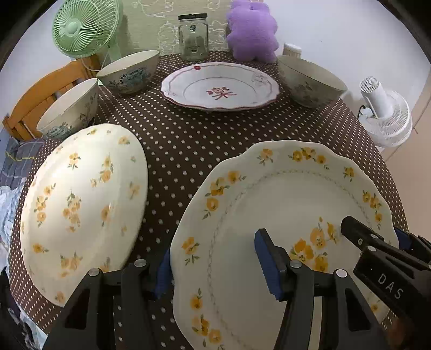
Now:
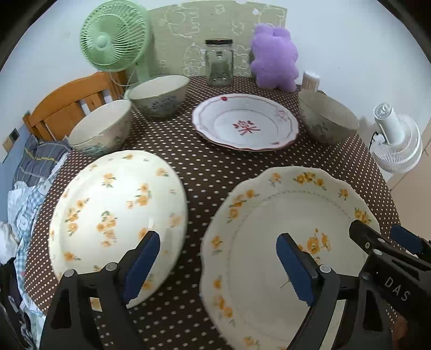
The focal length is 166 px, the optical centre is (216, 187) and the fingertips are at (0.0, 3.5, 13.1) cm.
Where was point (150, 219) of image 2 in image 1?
[113, 196]
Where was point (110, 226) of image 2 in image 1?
[75, 209]
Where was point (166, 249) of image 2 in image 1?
[124, 228]
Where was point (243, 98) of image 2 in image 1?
[218, 66]
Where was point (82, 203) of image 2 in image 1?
[50, 189]
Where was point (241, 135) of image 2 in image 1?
[215, 99]
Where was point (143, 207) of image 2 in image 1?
[106, 184]
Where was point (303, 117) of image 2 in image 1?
[284, 79]
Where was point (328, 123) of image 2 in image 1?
[311, 82]
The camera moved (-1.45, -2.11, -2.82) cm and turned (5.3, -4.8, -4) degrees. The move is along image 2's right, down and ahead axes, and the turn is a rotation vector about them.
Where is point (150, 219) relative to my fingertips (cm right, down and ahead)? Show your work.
In image 1: (113, 196)
Lens distortion: too large to triangulate
Depth by eye: about 16.8 cm
Right of the camera: about -7.2 cm
Down from the camera: about 3.6 cm
Offset = (right, down, depth) - fingertips = (-7.2, 3.6, 16.8) - (0.0, 3.5, 13.1) = (-7.2, 0.1, 3.7) cm
Between the fingers? no
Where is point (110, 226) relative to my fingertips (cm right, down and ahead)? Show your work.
In image 1: (75, 209)
Lens distortion: too large to triangulate
Depth by eye: about 16.8 cm
Right of the camera: about -12.9 cm
Down from the camera: about 4.7 cm
Offset = (right, down, depth) - fingertips = (-12.9, 4.7, 16.8) - (0.0, 3.5, 13.1) = (-12.9, 1.2, 3.7) cm
Between the fingers? no
